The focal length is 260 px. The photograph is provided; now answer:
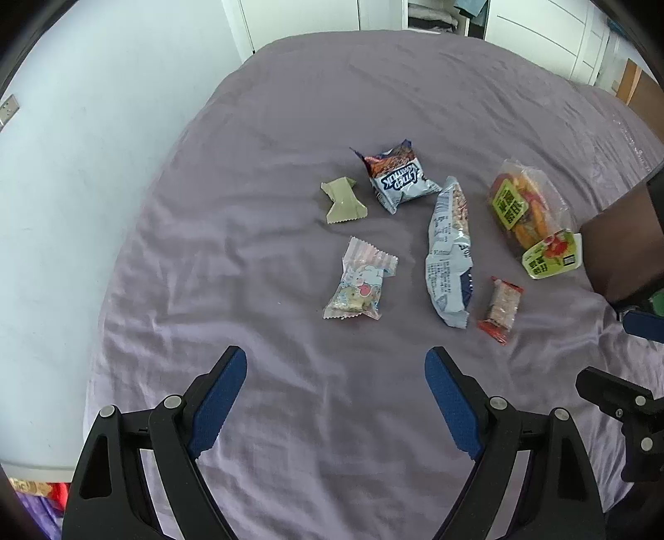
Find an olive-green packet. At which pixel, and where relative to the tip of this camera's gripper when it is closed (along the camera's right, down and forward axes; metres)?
(342, 202), offset (0.006, -0.107, 0.100)

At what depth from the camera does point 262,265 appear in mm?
218

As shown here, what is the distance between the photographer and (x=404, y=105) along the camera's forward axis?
11.58 inches

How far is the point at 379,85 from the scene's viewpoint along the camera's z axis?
1.049ft

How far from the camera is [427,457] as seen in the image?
14.8cm

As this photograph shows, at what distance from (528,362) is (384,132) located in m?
0.291

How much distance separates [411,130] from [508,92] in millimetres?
289

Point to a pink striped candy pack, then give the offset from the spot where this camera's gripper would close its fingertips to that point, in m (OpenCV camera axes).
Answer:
[358, 283], offset (0.018, -0.033, 0.069)

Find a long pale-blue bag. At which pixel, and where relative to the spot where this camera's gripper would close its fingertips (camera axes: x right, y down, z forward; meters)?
[448,253], offset (0.087, -0.056, 0.055)

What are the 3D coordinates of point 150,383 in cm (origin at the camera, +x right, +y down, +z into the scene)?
(-18.2, 10.0, 18.9)

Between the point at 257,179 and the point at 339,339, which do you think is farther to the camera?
the point at 257,179

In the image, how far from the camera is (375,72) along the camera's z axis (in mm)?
342

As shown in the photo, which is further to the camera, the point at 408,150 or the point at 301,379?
the point at 408,150

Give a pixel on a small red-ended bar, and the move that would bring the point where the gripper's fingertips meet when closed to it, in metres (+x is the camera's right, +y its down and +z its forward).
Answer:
(500, 310), offset (0.133, -0.011, 0.047)

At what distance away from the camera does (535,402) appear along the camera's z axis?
150mm

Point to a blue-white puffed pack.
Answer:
[398, 178]

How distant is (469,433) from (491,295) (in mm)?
163

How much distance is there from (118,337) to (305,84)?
0.454m

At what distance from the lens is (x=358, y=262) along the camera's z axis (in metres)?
0.206

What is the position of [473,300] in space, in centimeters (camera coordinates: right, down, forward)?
(11.4, 1.7, 19.1)

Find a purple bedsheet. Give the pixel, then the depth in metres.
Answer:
[290, 104], 0.316 metres

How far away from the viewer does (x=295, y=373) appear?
0.594 ft

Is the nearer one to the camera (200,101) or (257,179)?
(257,179)
